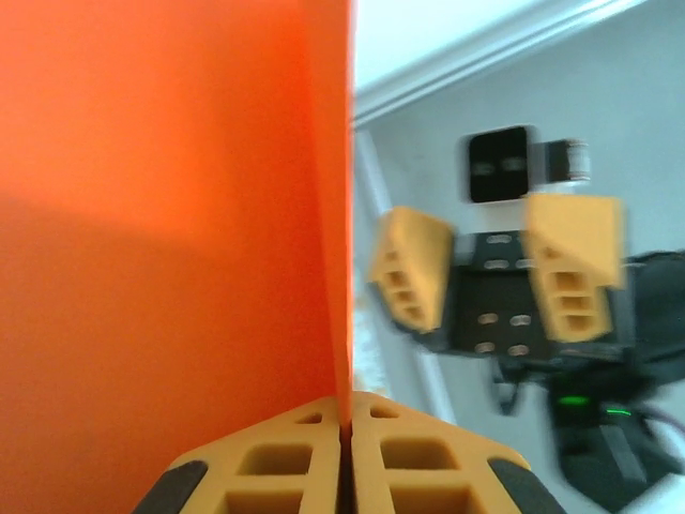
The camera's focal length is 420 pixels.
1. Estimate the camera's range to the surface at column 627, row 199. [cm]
Around 68.4cm
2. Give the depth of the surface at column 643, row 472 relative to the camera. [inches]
Around 9.9in
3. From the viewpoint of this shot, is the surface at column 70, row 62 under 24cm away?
Yes
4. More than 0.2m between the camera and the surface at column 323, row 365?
No
